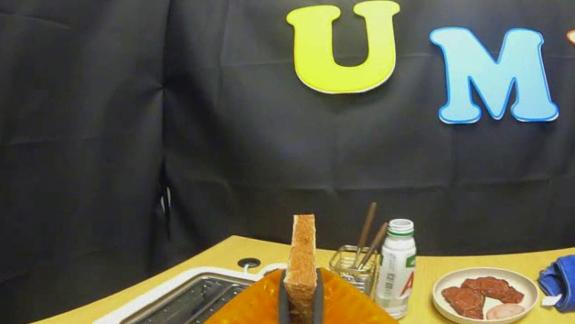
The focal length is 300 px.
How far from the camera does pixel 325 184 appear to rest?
2.380 ft

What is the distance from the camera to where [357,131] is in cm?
69.3

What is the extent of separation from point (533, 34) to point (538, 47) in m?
0.04

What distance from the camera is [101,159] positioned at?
66.5 cm

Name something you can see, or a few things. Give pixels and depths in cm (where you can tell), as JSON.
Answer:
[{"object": "toaster", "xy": [169, 310], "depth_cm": 23.1}, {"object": "plate", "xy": [484, 297], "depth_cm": 37.0}, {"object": "glass jar", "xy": [352, 266]}, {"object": "bottle", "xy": [397, 266], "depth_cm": 36.4}]

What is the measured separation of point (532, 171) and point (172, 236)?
3.554 feet

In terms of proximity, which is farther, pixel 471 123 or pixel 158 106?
pixel 158 106

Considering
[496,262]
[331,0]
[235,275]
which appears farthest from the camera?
[331,0]

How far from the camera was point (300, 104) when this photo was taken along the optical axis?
0.73 meters

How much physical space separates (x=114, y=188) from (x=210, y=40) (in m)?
0.56

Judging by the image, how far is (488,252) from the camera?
0.60 meters

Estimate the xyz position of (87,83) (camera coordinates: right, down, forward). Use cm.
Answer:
(-52.1, -21.8, 60.1)

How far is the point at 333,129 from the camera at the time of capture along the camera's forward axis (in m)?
0.71

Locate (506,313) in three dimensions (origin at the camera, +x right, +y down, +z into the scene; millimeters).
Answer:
(342, 291, 305)

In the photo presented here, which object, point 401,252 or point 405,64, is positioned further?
point 405,64

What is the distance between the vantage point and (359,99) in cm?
68.8

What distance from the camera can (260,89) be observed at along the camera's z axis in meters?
0.77

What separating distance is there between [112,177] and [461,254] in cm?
94.5
